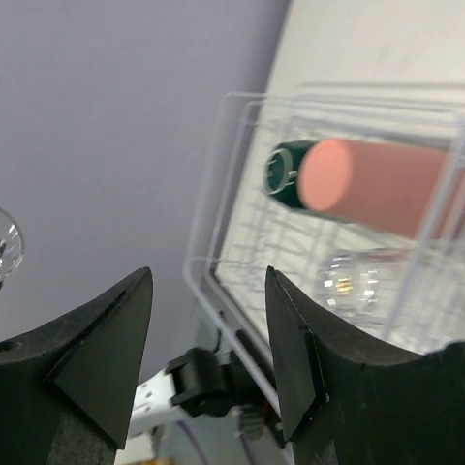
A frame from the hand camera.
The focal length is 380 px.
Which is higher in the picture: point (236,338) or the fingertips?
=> The fingertips.
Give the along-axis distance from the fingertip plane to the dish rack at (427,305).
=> ~10.2 centimetres.
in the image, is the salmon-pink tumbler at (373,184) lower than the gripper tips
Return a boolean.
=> False.
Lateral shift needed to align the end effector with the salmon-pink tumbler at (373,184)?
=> Right: 11.9 centimetres.
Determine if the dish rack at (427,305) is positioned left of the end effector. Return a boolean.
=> False
